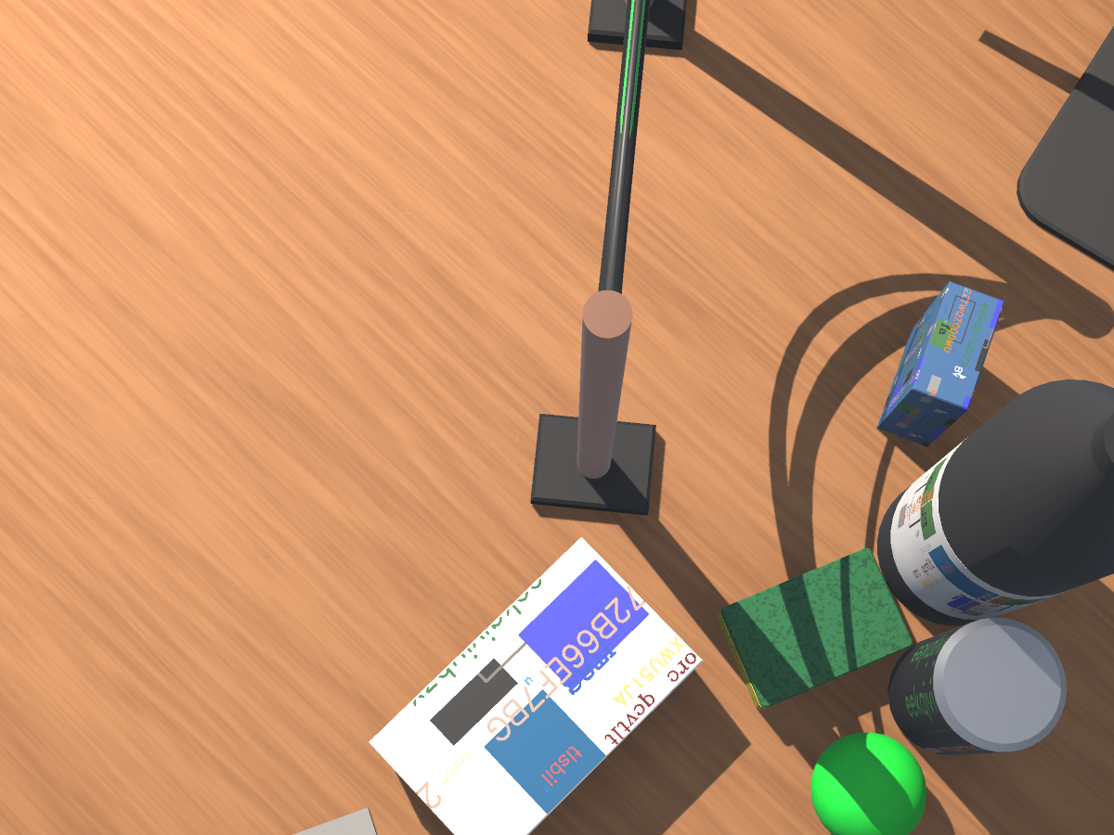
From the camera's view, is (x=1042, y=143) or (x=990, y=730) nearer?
(x=990, y=730)

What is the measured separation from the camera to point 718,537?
928 millimetres

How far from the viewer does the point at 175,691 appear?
0.91 metres

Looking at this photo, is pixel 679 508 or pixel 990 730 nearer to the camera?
pixel 990 730

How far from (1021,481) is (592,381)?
0.19 meters

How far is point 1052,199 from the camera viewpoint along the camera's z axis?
0.96 metres

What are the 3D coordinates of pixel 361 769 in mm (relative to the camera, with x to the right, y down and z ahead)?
(-110, 198, 900)

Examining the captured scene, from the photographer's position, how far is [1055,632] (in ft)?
3.00

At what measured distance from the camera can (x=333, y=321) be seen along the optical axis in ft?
3.14

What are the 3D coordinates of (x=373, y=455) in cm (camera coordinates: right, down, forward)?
(-10.8, 2.2, 93.9)

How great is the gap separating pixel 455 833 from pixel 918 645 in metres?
0.27

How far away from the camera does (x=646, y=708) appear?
84.4 centimetres

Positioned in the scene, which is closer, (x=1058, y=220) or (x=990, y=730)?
(x=990, y=730)

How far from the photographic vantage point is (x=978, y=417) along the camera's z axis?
37.10 inches

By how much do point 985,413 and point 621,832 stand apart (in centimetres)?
32.3

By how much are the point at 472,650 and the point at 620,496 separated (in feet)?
0.43

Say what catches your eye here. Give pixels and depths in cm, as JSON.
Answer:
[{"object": "box", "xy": [537, 700], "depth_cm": 84.6}, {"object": "ball", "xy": [868, 787], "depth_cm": 83.7}]

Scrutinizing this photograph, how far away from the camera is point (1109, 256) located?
0.95 meters
